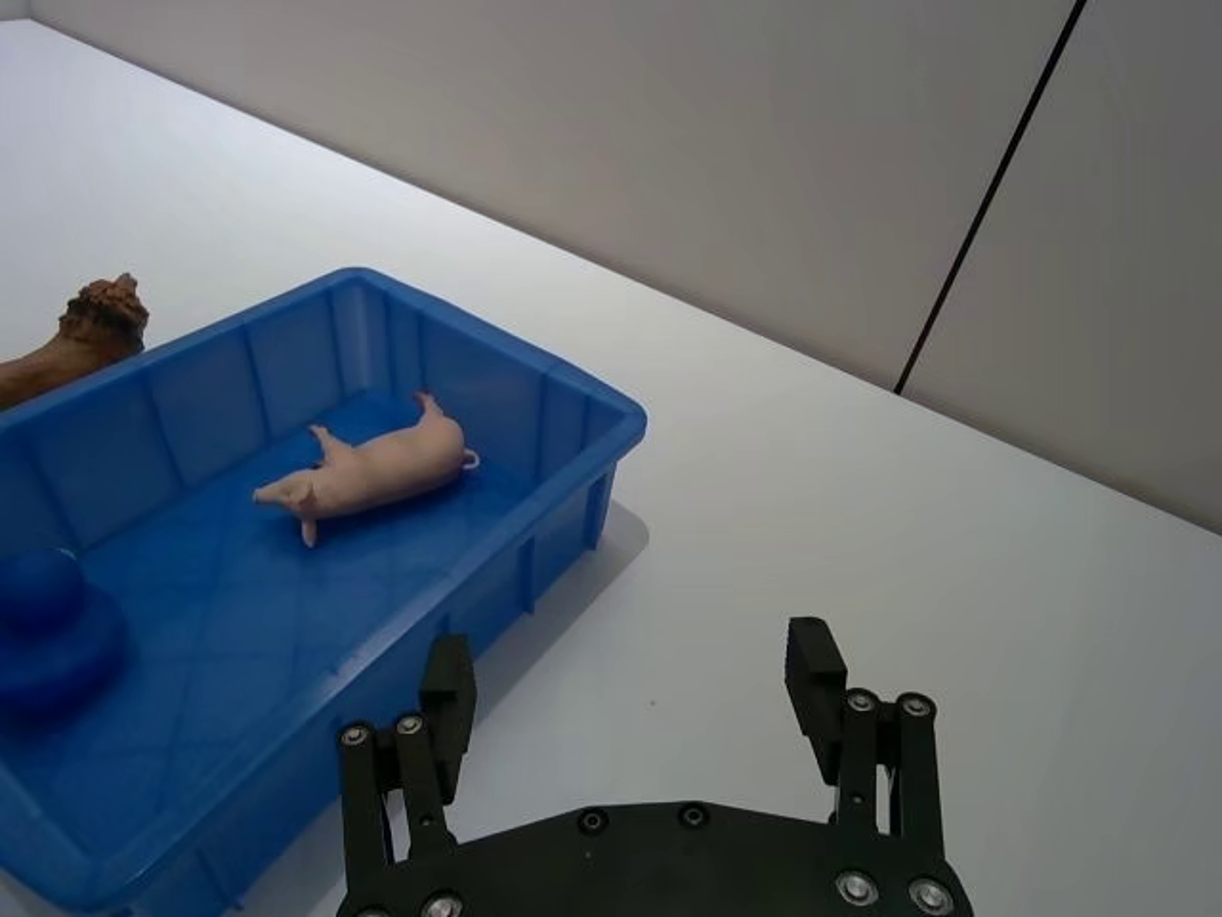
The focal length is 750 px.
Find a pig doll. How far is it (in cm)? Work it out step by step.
Pixel: (405, 463)
Edge pixels: (277, 503), (451, 420)
Apparent span = sqrt((451 - 277)**2 + (503 - 420)**2) = 193 px
True span ~ 8.5 cm
Distance from the camera = focal length * true span / apparent span = 750 * 8.5 / 193 = 33.0 cm
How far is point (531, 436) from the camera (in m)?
0.351
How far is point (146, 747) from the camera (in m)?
0.252
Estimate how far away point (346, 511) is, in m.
0.327
